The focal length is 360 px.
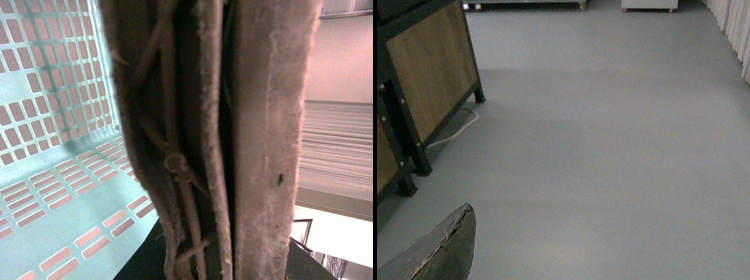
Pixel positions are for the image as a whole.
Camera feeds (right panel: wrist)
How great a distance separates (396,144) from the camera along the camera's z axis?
1297 millimetres

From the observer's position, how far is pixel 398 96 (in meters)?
1.261

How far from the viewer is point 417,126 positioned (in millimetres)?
1399

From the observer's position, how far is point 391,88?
4.080ft

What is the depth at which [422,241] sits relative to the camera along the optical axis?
0.082 meters

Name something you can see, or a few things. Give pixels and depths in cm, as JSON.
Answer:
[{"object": "black-framed stand", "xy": [384, 71], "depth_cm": 121.5}]

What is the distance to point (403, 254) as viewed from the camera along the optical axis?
0.256 feet

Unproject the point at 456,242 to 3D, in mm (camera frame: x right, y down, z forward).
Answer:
(-25, 25, 88)

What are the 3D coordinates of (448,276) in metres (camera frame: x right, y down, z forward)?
(-0.026, 0.032, 0.086)

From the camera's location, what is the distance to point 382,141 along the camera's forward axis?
1235 millimetres

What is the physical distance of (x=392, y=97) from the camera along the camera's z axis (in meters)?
1.260
